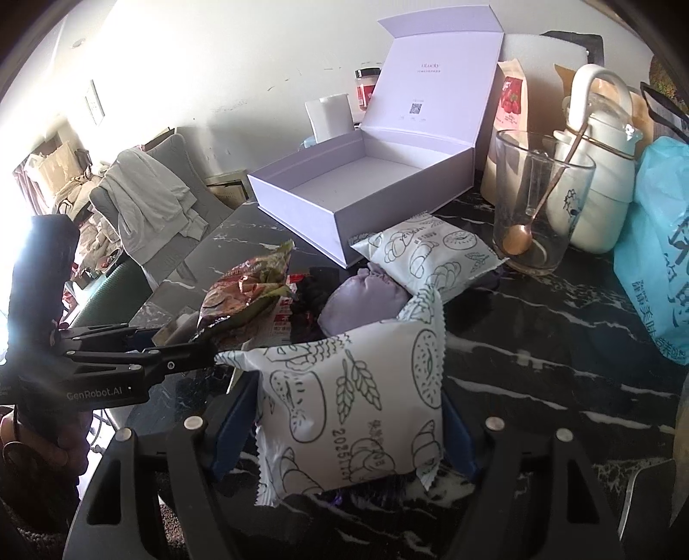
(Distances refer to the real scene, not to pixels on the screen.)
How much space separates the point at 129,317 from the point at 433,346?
3.476 feet

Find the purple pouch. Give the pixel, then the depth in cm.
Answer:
(366, 301), 16.9 cm

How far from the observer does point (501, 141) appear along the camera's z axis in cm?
14.0

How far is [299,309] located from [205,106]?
103.3cm

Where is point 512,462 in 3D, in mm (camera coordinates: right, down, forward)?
(45, 44, 50)

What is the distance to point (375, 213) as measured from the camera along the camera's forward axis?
0.764 feet

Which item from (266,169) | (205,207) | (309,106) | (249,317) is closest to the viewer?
(249,317)

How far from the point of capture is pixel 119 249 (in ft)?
3.881

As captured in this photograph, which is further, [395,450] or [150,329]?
[150,329]

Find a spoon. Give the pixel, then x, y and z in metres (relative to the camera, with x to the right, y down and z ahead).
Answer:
(526, 228), at (0.144, -0.055, 0.167)

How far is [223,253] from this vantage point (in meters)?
0.320

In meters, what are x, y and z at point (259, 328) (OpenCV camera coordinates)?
(-0.055, 0.020, 0.170)

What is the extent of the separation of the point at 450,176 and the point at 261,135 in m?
0.755

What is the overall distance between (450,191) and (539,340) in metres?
0.204

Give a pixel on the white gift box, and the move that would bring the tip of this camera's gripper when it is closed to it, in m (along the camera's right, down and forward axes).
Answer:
[344, 189], offset (0.001, -0.191, 0.226)

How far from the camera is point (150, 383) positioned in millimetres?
112

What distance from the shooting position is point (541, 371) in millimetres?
140

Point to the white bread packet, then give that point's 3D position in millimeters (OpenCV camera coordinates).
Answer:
(344, 401), at (1, 32, 78)

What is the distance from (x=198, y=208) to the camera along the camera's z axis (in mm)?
871

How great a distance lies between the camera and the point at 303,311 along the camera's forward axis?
0.197 metres

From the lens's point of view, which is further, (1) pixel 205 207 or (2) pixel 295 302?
(1) pixel 205 207
